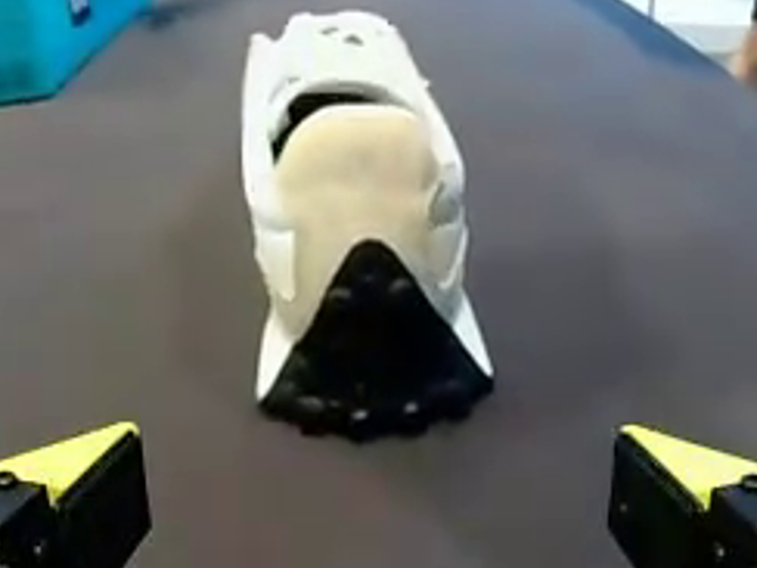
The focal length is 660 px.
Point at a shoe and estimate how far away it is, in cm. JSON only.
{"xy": [358, 209], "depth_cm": 20.5}
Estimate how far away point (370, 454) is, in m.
0.232
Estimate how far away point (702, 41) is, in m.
2.758
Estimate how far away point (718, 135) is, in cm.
45.1
